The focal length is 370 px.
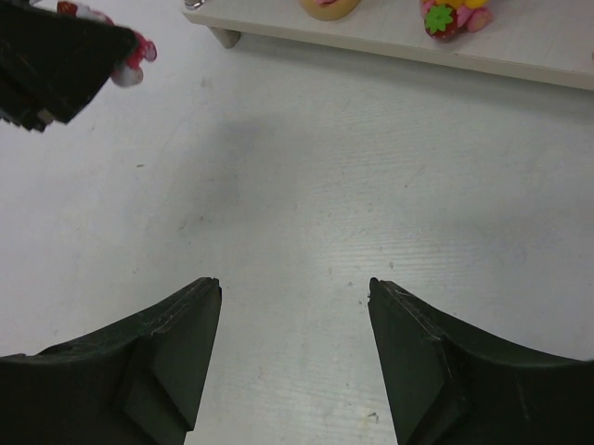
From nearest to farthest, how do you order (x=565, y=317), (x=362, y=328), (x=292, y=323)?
1. (x=565, y=317)
2. (x=362, y=328)
3. (x=292, y=323)

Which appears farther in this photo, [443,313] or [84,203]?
[84,203]

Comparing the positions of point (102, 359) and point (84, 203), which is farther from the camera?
point (84, 203)

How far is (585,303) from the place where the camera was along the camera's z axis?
0.786 ft

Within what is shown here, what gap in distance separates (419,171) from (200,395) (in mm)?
250

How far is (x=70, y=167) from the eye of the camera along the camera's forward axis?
1.670 ft

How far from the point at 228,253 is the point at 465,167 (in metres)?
0.229

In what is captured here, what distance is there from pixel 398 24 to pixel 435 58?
0.131ft

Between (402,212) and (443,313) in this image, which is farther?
(402,212)

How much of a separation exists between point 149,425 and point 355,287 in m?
0.242

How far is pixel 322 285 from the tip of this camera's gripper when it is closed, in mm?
175

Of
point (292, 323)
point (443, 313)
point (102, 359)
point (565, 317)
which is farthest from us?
point (292, 323)

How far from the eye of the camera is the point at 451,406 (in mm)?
70

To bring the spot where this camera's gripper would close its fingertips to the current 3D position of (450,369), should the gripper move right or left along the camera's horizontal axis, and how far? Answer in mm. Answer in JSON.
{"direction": "right", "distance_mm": 33}

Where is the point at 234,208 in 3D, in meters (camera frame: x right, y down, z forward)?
(-0.062, -0.014, 0.376)

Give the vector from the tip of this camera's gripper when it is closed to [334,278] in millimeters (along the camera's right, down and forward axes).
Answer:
(37, 31, 166)

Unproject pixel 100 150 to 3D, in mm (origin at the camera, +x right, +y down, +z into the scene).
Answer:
(-262, -95, 489)

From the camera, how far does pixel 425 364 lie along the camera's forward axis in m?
0.084

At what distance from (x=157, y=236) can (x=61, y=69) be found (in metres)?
0.219

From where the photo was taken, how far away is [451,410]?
7.0 centimetres

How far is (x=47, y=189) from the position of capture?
51.9 cm

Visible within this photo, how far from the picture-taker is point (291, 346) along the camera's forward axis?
0.318 m

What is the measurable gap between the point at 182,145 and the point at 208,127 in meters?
0.039

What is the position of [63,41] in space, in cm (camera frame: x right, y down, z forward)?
(-14.2, -11.1, 22.2)

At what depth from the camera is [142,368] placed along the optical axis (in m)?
0.075

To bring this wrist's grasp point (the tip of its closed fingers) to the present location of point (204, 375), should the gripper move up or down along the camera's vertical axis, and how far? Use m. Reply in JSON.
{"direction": "down", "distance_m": 0.035}

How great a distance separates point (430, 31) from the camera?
0.238m
